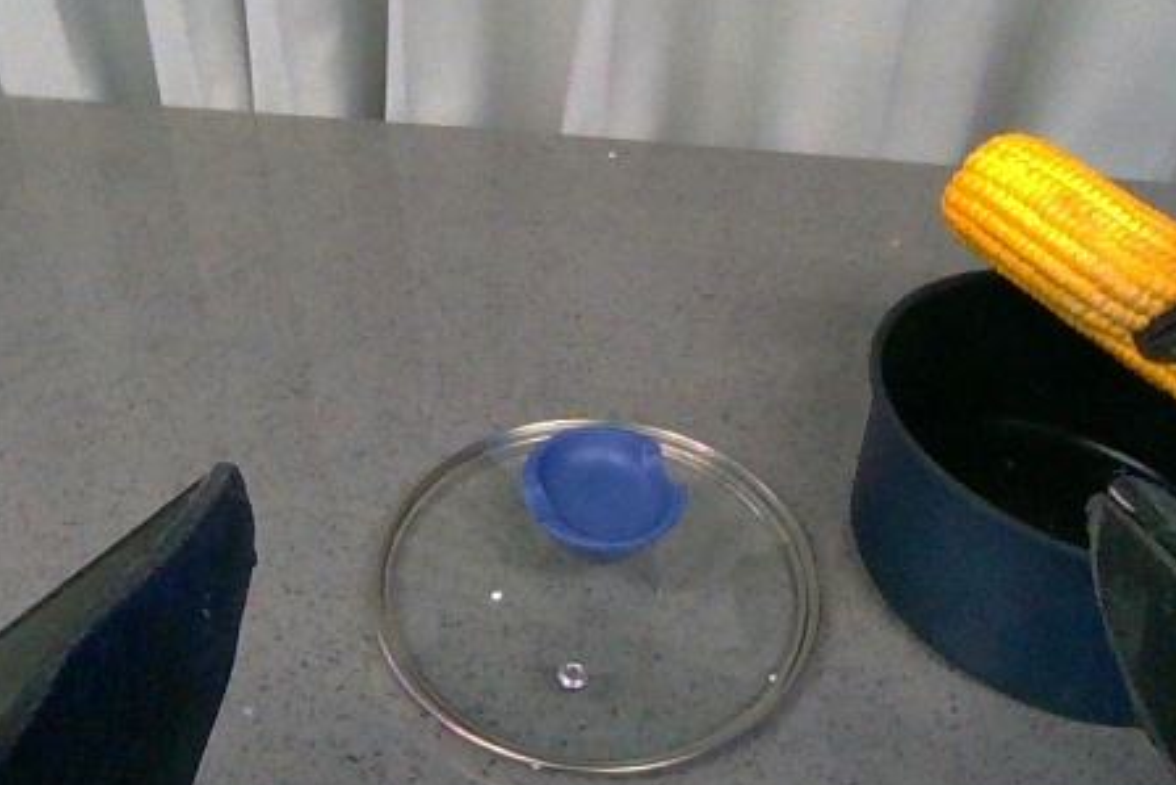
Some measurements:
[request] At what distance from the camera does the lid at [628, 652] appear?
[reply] 375 millimetres from the camera.
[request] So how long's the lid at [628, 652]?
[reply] I'd put the lid at [628, 652] at 166 millimetres.
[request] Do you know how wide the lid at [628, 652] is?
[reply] Best guess: 117 millimetres.
